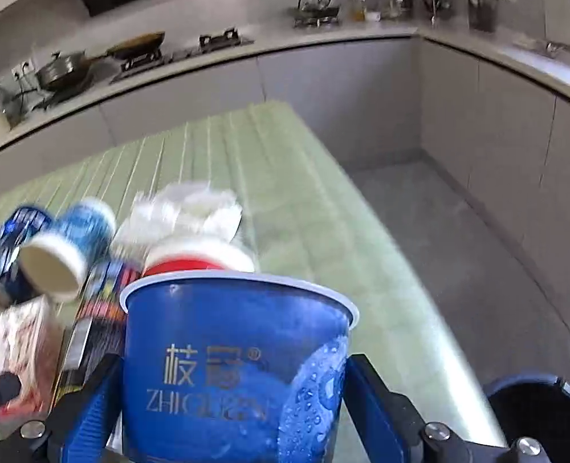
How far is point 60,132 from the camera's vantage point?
1.422 m

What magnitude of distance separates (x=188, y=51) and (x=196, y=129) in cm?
138.1

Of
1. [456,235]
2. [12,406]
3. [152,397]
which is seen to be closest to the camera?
[152,397]

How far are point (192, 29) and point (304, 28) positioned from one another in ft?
2.129

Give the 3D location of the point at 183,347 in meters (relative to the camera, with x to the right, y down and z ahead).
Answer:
(-0.026, 0.029, 0.083)

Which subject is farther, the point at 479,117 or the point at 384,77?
the point at 384,77

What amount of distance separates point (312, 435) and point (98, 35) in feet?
7.327

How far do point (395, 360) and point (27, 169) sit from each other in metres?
1.955

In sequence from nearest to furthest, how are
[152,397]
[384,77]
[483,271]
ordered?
[152,397] → [483,271] → [384,77]

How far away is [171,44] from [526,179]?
192.9cm

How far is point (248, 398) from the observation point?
80 millimetres

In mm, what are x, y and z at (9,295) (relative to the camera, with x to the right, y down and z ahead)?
(-255, 54, 249)

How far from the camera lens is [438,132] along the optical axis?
170.4 centimetres

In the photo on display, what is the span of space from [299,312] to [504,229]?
63.66 inches

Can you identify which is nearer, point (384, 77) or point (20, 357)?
point (20, 357)

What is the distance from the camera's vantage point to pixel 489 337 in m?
1.061

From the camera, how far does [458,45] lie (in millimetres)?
1266

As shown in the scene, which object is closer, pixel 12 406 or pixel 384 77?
pixel 12 406

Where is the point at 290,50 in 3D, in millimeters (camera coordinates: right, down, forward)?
(51, -840, 1473)

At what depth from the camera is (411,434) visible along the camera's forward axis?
2.84 inches

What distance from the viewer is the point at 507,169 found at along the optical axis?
1.247 metres

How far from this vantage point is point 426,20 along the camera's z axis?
6.013ft

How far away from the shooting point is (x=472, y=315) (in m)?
1.146
